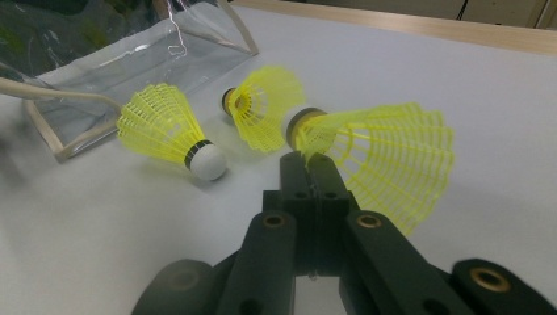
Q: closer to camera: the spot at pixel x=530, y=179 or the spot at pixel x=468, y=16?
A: The spot at pixel x=530, y=179
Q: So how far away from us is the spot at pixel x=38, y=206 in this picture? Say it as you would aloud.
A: Twenty-three centimetres
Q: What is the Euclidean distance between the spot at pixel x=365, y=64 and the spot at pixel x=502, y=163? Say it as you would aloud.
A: Sixteen centimetres
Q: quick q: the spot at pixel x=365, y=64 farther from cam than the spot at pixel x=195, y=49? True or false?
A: False
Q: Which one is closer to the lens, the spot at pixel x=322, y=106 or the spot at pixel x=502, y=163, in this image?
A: The spot at pixel x=502, y=163
